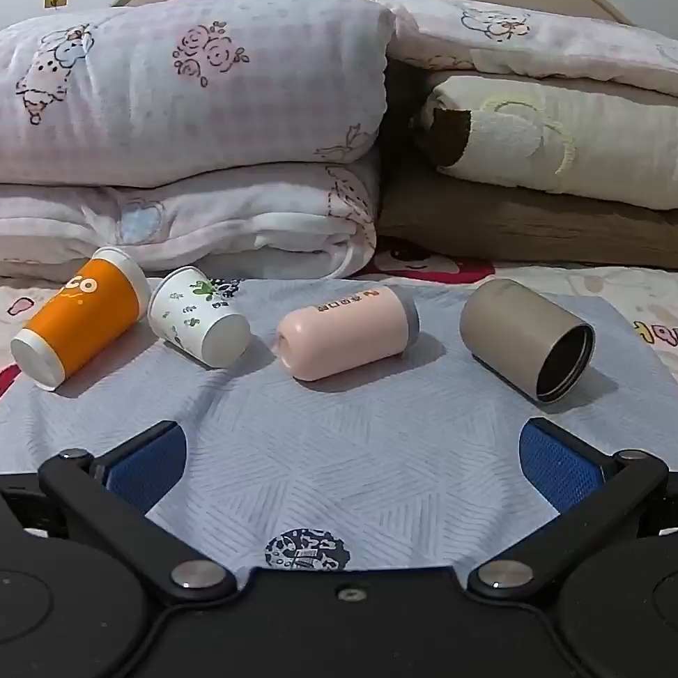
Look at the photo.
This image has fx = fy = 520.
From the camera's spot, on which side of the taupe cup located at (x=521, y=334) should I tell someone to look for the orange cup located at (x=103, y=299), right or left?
left
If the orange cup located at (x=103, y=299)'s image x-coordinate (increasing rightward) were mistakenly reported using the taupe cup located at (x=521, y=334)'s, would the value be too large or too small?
too large
